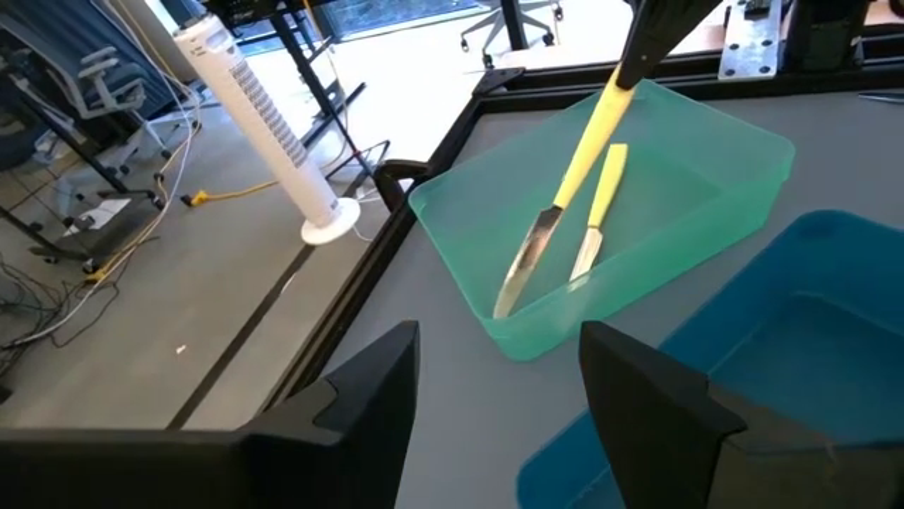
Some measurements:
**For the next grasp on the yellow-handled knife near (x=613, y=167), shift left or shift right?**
From what I can see, right.

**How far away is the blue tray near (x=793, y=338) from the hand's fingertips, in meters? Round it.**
0.27 meters from the fingertips.

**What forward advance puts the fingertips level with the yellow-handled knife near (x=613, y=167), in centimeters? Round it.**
The yellow-handled knife near (x=613, y=167): 34 centimeters.

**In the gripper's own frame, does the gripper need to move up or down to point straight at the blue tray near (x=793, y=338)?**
Go down.

